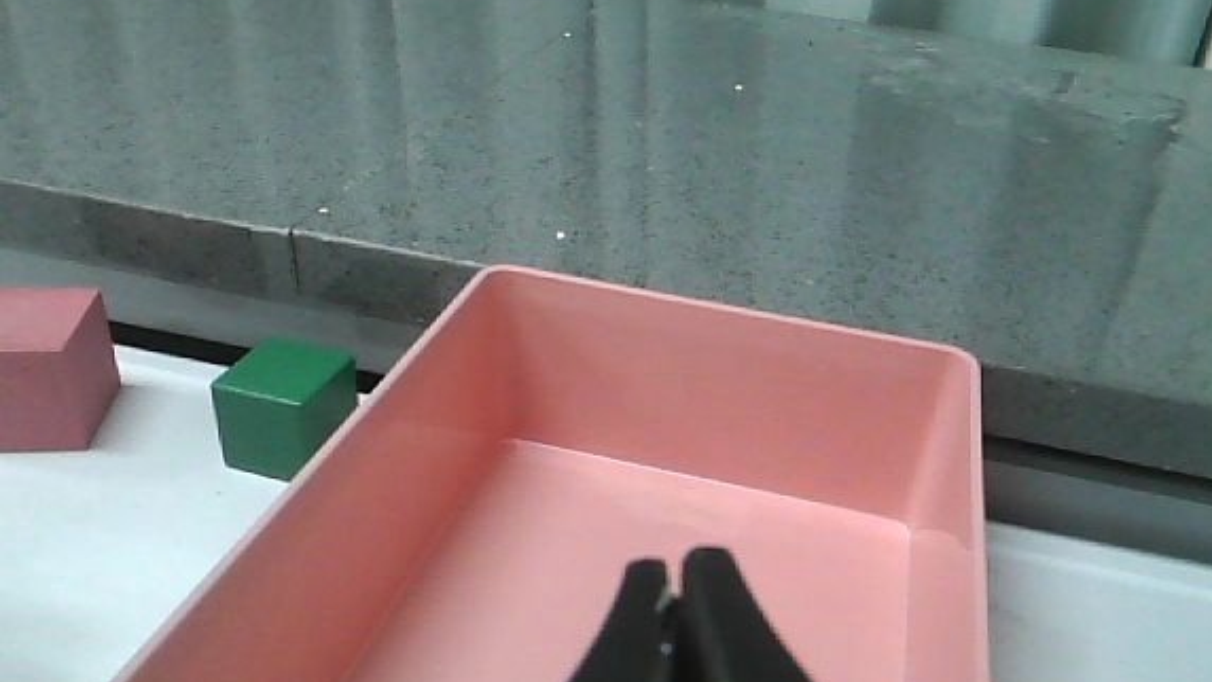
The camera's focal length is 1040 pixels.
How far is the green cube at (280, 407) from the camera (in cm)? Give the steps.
True size ≈ 6.8 cm
Endpoints: (266, 476), (295, 341)
Size in pixels = √((295 − 266)² + (476 − 341)²) = 138 px
Distance from the camera = focal length × true size ÷ size in pixels = 1040 × 6.8 ÷ 138 = 51.2 cm
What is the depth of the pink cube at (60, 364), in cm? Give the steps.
True size ≈ 8.1 cm
Endpoints: (60, 289), (60, 450)
Size in pixels = 450 − 289 = 161 px
Distance from the camera = focal length × true size ÷ size in pixels = 1040 × 8.1 ÷ 161 = 52.3 cm
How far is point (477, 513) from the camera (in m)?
0.499
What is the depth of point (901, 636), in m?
0.458
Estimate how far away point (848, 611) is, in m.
0.468
